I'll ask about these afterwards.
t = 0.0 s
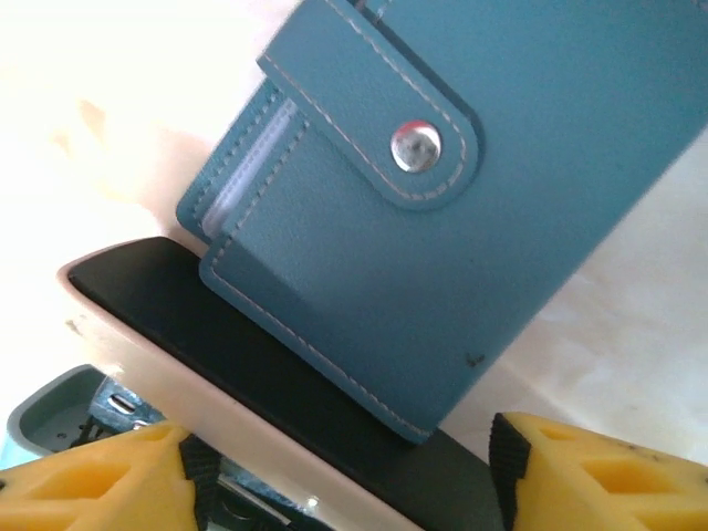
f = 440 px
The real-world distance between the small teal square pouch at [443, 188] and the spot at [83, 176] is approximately 0.090m.
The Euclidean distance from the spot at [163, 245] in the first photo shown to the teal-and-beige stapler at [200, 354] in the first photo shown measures 0.038m.
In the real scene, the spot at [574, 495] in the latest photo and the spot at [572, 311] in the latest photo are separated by 0.061m, point to point.
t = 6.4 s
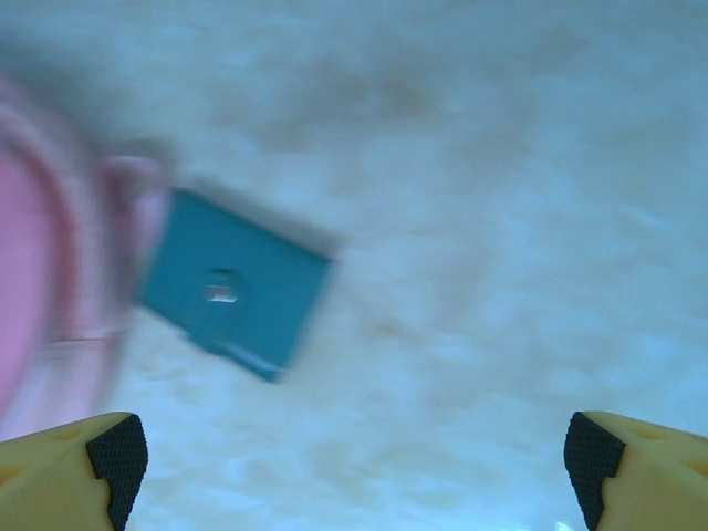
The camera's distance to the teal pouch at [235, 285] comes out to 0.245m.
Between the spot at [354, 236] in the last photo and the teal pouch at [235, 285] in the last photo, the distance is 0.074m.
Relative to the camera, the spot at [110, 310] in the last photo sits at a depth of 0.271m.
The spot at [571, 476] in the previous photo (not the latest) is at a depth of 0.064m.
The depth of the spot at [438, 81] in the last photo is 0.251m.
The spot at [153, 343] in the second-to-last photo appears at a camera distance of 0.075m.
